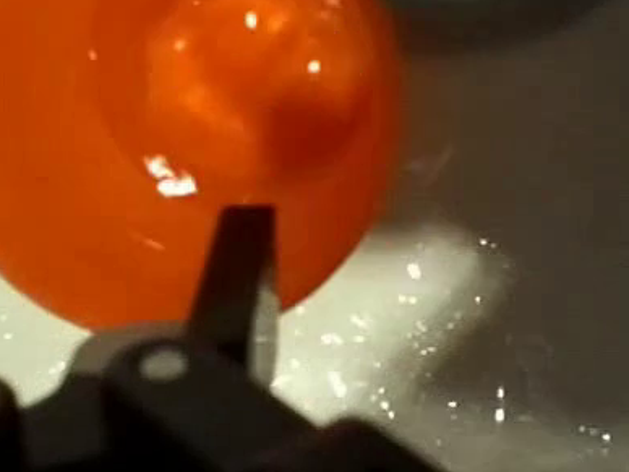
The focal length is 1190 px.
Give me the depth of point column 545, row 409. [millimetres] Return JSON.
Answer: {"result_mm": 270}
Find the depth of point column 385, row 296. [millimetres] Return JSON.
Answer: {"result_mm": 273}
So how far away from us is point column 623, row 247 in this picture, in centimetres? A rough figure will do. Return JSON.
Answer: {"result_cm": 26}
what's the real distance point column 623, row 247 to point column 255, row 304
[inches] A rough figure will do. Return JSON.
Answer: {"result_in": 6}
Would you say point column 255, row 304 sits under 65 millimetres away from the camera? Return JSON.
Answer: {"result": false}
